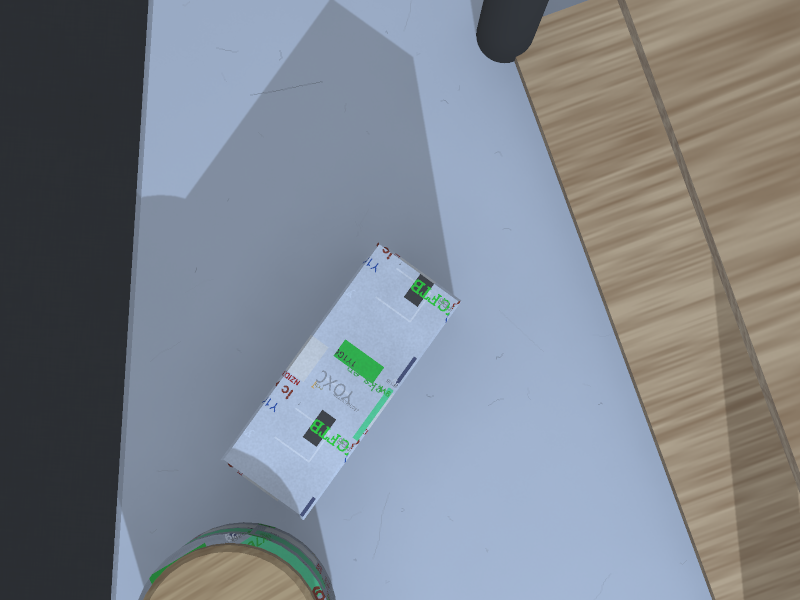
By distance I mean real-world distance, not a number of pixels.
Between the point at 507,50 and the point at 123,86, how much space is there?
68.9cm

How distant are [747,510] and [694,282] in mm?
81

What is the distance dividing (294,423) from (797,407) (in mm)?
262

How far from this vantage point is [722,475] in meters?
0.834

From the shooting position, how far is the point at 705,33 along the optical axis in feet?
1.805

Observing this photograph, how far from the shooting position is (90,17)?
1.477 m

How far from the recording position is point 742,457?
2.737 feet

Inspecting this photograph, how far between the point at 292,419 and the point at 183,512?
0.282 ft

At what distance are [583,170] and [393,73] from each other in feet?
0.248

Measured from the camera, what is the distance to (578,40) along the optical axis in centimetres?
84.0

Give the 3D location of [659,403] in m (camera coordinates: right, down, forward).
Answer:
(0.090, 0.036, 0.835)

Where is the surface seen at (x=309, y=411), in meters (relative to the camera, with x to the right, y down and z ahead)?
(-0.029, 0.036, 0.778)

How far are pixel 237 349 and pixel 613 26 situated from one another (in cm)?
17.3

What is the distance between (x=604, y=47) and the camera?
84.0cm

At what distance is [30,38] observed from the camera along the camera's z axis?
1.476 metres

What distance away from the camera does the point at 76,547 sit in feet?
4.804

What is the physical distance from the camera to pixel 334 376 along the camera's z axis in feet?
2.554

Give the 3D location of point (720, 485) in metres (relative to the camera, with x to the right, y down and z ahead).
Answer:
(0.111, 0.064, 0.834)
